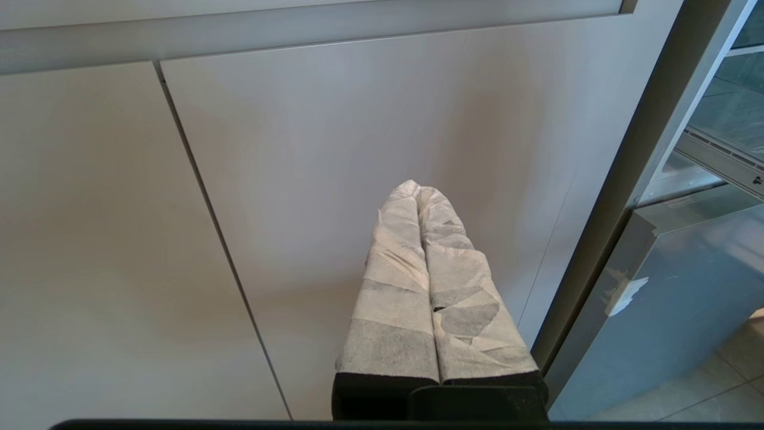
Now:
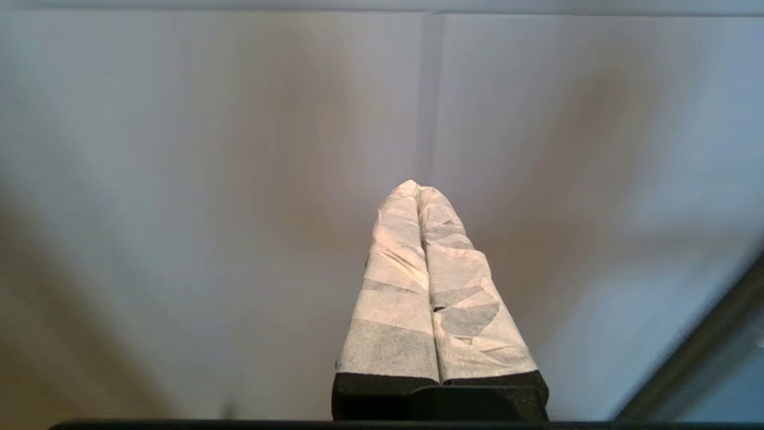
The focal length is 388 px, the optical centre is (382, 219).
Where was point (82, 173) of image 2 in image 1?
out of view
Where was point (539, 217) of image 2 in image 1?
[362, 263]
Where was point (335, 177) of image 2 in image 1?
[64, 279]
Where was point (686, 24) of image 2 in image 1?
[450, 37]
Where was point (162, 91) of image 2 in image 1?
out of view
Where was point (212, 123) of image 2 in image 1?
out of view
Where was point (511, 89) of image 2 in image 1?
[269, 134]
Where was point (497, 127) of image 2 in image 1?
[269, 179]
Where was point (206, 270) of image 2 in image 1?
out of view
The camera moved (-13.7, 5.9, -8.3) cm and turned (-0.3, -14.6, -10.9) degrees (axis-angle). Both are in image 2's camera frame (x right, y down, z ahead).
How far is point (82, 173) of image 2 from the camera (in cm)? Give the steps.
Same point in image 1: out of view, so can't triangulate
Depth by eye ≈ 48.9 cm
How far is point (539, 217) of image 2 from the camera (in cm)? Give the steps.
Same point in image 1: (362, 263)
Lens distortion: small
Corrected for the turn = (362, 263) rotated by (0.3, 14.6, 10.9) degrees = (453, 267)
Disparity in x = 453 − 539 = -86 px
Pixels from centre = 453 − 382 = 71 px
Depth = (focal length × move right − pixels from centre × move ahead) ÷ disparity = (388 × (-13.7) − 71 × (-8.3)) ÷ (-86) = (-5315.6 − (-589.3)) ÷ (-86) = -4726.3 ÷ (-86) = 55.0 cm
